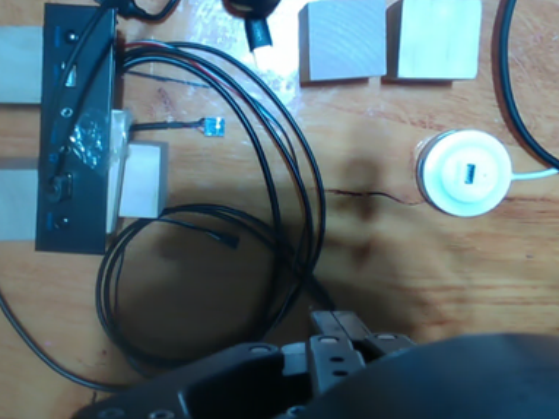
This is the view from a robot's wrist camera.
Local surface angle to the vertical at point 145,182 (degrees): 86
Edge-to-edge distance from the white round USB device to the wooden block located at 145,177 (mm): 173
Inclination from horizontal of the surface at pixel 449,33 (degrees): 2
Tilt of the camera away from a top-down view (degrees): 10
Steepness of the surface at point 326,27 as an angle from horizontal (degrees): 1
